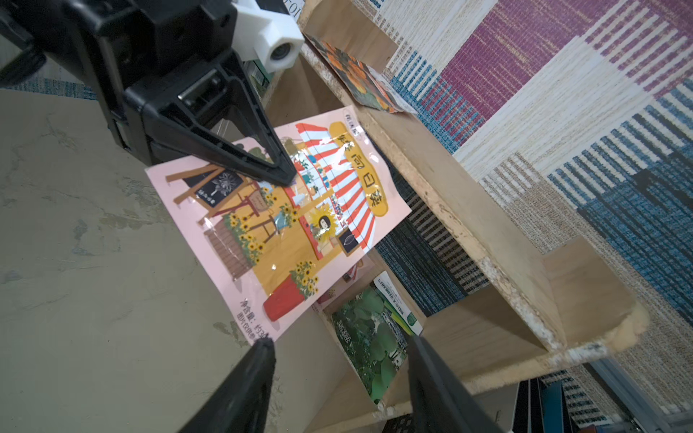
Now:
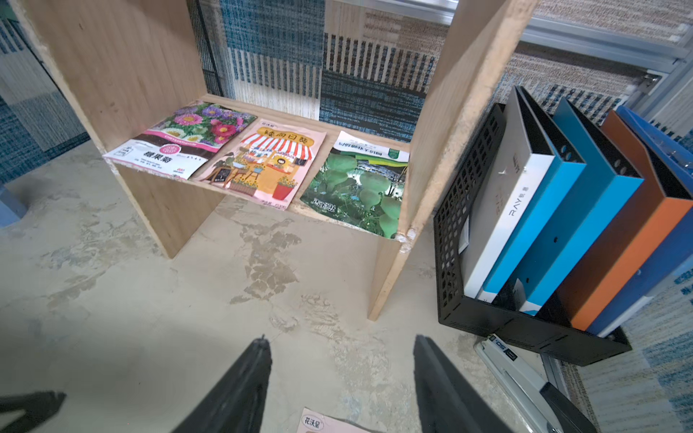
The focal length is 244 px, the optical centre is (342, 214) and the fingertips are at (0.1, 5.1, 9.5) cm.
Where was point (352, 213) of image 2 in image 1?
[358, 355]
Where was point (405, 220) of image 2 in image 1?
[391, 393]
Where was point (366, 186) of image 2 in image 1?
[380, 337]
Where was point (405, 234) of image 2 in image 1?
[386, 406]
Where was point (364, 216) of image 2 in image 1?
[365, 365]
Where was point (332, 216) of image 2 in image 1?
[344, 345]
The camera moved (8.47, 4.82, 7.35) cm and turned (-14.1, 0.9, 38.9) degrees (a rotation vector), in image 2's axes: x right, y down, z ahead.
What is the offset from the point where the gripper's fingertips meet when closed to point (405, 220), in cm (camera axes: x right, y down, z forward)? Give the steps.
In image 1: (391, 393)
Lens distortion: small, but non-square pixels can throw off triangulation
Depth ≈ 29.2 cm
Right of the camera = (x - centre x) * depth / focal length = (405 - 342) * 29.2 / 244 = 7.5 cm
Down from the camera = (y - centre y) * depth / focal length = (220 - 214) * 29.2 / 244 = 0.7 cm
Offset = (right, down, depth) - fingertips = (7.5, 0.7, 29.2) - (0.1, 5.1, 9.5) = (7.4, -4.4, 19.7) cm
Is that point where the fingertips would close? no
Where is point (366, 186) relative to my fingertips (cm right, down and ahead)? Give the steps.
In image 1: (380, 337)
Lens distortion: small, but non-square pixels can throw off triangulation
Depth ≈ 32.0 cm
Right of the camera ≈ 3.2 cm
Down from the camera ≈ -3.5 cm
Offset = (right, down, depth) - fingertips = (3.2, -3.5, 32.0) - (0.1, 5.1, 9.5) = (3.1, -8.6, 22.5) cm
Is that point where the fingertips would close? no
